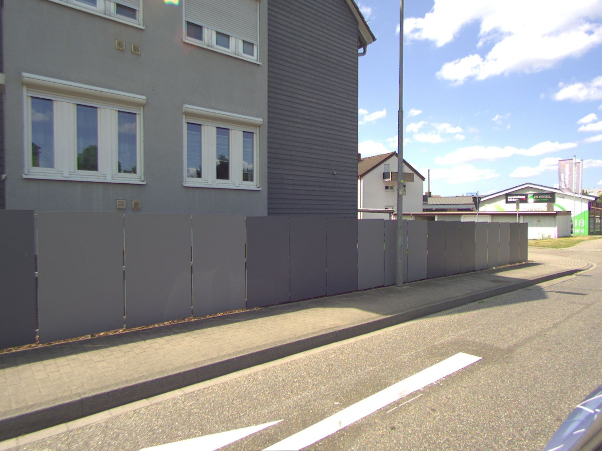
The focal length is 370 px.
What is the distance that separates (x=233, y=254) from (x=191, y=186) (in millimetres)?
2147

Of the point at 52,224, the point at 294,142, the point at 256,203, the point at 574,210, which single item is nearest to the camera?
the point at 52,224

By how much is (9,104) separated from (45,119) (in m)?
0.59

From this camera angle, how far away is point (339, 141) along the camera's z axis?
1144cm

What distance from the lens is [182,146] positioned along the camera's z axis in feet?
22.9

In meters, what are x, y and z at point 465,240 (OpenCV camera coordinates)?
(4.62, 0.40, 10.70)

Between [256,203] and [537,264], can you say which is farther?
[537,264]

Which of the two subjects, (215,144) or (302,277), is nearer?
(302,277)

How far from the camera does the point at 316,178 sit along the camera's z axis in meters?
10.9

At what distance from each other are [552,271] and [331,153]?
293 inches

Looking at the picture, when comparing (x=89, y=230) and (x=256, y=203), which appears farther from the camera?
(x=256, y=203)

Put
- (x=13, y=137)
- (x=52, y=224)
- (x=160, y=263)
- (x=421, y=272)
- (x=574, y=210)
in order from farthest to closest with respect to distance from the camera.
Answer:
(x=574, y=210) → (x=421, y=272) → (x=13, y=137) → (x=160, y=263) → (x=52, y=224)

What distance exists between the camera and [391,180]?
51.0 metres

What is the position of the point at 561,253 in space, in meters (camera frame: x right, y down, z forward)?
(13.05, 1.35, 19.20)

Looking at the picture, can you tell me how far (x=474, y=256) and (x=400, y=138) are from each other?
489cm

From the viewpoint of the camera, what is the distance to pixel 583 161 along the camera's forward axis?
36362 millimetres

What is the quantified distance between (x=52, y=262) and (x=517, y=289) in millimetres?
9332

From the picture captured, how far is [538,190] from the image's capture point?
156 ft

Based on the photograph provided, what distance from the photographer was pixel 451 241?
10.1m

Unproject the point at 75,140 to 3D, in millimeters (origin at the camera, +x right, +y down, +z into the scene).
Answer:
(-3651, -1331, 5919)

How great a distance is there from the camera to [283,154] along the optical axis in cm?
1006

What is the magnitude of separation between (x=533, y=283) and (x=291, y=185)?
678 cm

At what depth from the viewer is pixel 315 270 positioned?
22.2ft
